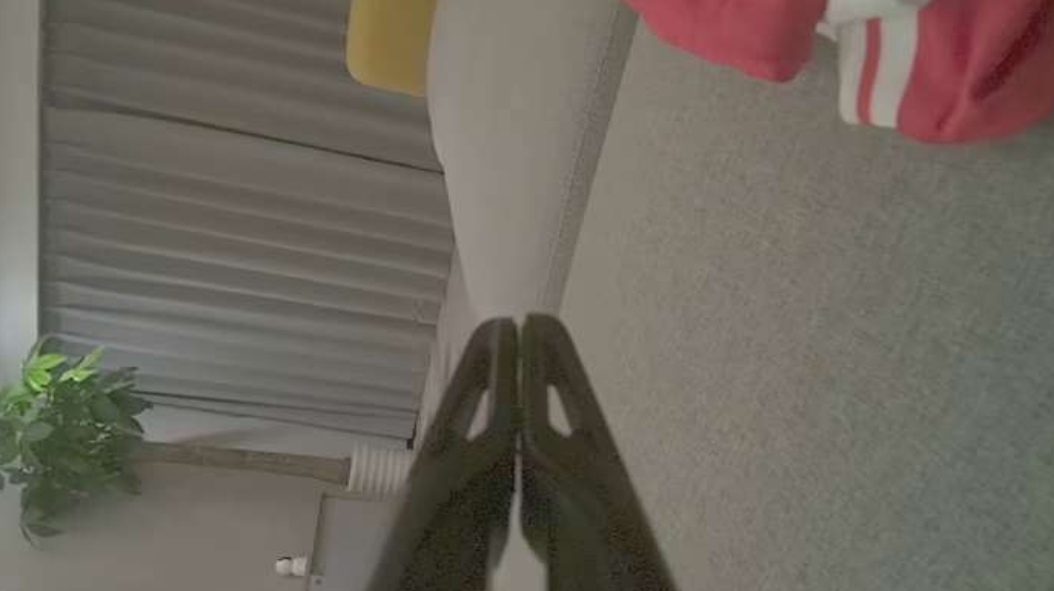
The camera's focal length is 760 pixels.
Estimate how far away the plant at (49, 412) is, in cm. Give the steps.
Physical span: about 67.0 cm
Edge pixels: (25, 364), (92, 493)
Span in pixels = sqrt((92 - 25)^2 + (493 - 364)^2) = 145 px
Distance = focal length * physical span / span in pixels = 760 * 67.0 / 145 = 351.2 cm
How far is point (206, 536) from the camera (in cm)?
339.7
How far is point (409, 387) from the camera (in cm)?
452.9
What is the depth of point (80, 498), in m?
3.384
